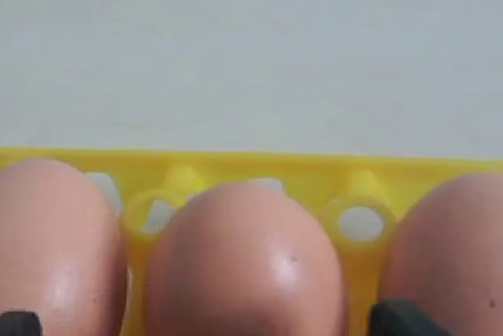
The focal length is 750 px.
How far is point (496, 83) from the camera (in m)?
0.245
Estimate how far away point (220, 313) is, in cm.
13.4
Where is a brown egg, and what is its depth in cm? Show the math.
Location: (246, 303)
Endpoints: (144, 307), (345, 307)
Size in pixels = 345 − 144 = 201 px
Physical size ≈ 3.9 cm
Distance from the camera = focal length × physical size ÷ size in pixels = 750 × 3.9 ÷ 201 = 14.6 cm
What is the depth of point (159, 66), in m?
0.269
